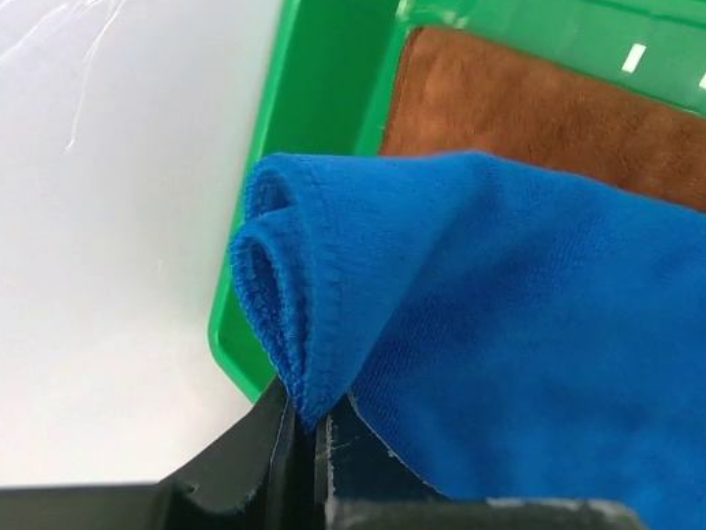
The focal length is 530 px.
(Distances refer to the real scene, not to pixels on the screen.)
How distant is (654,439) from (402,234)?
116mm

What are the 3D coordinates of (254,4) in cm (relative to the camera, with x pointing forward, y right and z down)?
(23.4, -4.3, -11.2)

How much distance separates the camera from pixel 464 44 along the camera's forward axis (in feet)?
0.763

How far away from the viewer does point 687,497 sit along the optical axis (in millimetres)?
162

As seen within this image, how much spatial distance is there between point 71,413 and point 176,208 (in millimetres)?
134

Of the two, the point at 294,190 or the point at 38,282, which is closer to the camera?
the point at 294,190

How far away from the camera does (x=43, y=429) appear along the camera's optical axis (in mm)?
283

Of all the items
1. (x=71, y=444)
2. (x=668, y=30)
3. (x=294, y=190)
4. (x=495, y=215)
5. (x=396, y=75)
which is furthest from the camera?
(x=71, y=444)

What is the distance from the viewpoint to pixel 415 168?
0.143 m

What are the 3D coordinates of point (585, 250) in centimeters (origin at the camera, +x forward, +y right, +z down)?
(17.2, 7.4, -0.4)

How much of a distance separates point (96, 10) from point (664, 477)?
9.92 inches

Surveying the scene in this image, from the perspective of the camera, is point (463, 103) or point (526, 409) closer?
point (526, 409)

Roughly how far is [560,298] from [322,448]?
0.374 ft

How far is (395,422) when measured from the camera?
16.1cm

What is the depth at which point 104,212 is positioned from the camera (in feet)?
0.785

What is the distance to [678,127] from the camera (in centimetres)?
18.0

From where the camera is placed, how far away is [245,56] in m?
0.244

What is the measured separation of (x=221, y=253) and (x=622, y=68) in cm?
21.1

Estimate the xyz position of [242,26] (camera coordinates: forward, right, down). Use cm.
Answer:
(23.5, -4.8, -10.4)

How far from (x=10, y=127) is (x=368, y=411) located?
167mm

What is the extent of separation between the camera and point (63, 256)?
0.237m

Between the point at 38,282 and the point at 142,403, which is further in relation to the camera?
the point at 142,403

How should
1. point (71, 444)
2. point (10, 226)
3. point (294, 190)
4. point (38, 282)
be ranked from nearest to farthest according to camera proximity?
point (294, 190)
point (10, 226)
point (38, 282)
point (71, 444)
